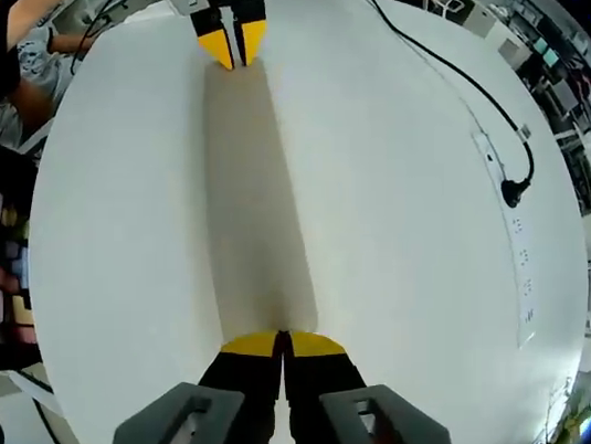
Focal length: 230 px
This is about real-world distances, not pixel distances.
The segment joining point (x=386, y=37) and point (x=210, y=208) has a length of 36.4cm.
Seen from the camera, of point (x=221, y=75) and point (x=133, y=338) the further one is point (x=221, y=75).
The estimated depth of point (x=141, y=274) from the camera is 14.6cm.
